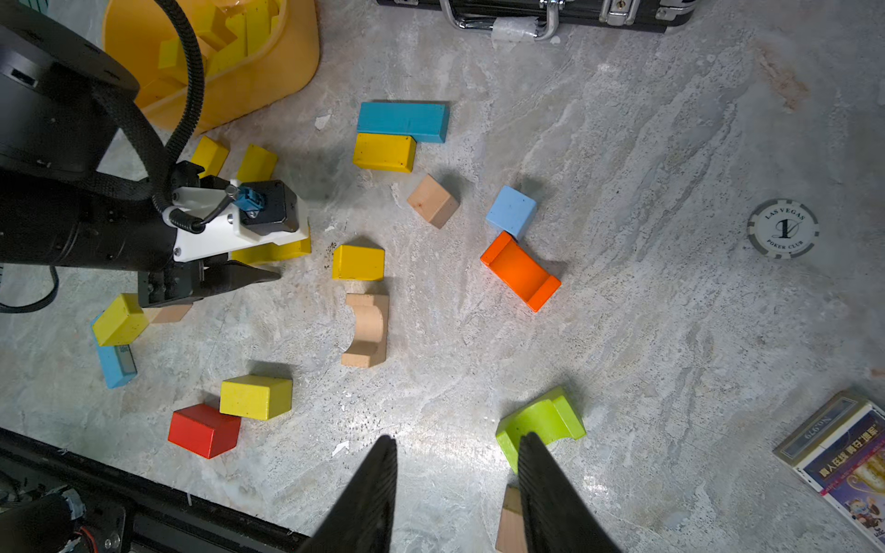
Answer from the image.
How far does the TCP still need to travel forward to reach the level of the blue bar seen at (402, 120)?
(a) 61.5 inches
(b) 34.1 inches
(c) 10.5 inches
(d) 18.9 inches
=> c
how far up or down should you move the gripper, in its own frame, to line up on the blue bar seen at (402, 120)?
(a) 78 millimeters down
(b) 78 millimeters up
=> b
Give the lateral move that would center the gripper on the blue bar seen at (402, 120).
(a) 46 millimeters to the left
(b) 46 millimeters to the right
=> a
